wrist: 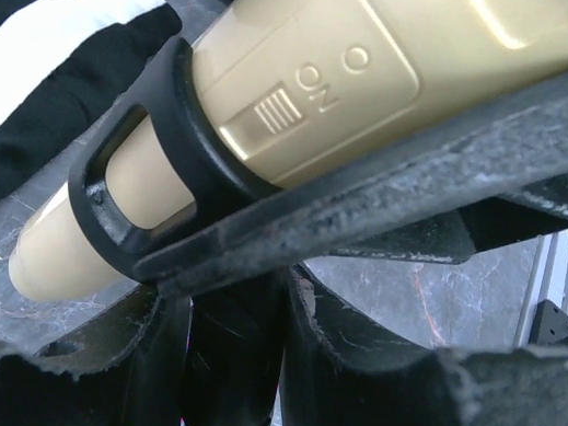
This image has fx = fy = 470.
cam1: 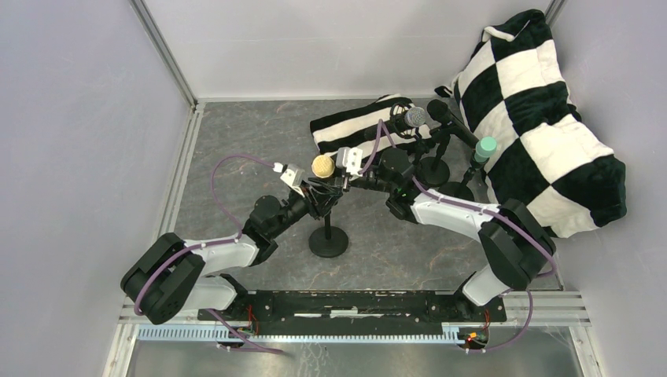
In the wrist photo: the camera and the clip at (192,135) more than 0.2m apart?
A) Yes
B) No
B
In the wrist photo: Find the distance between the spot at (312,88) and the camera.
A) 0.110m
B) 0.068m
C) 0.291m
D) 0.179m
B
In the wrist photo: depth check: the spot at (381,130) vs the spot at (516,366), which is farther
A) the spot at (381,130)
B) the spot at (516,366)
A
